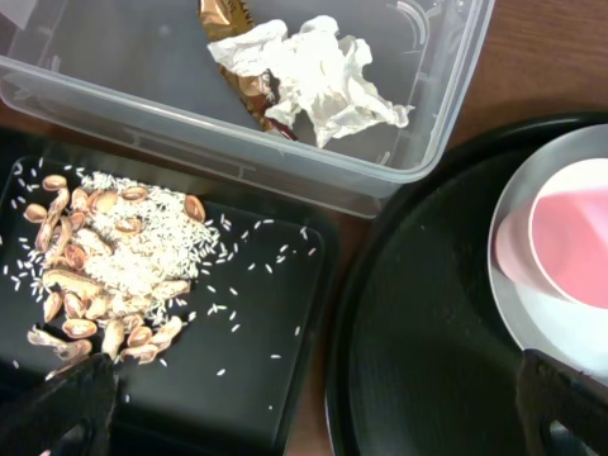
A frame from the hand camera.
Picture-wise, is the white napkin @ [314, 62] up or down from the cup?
up
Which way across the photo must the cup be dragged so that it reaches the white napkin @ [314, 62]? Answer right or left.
left
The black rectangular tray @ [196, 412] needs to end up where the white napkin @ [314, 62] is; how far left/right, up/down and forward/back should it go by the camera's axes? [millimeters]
right by 81mm, up by 234mm, back by 11mm
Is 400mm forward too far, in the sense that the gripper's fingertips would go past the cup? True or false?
true
